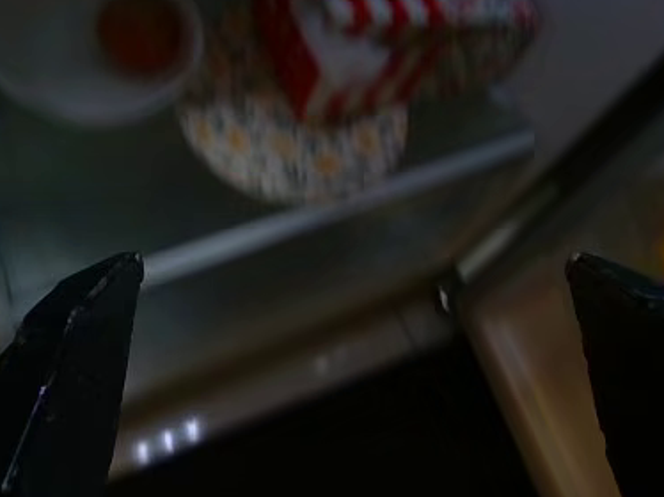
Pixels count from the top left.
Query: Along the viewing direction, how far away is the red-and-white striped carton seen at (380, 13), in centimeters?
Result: 47.7 centimeters
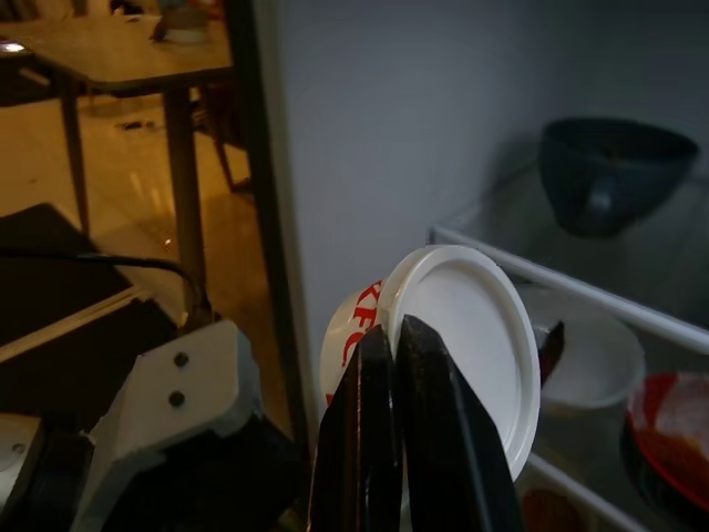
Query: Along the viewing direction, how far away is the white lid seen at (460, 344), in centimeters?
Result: 13.7 centimeters
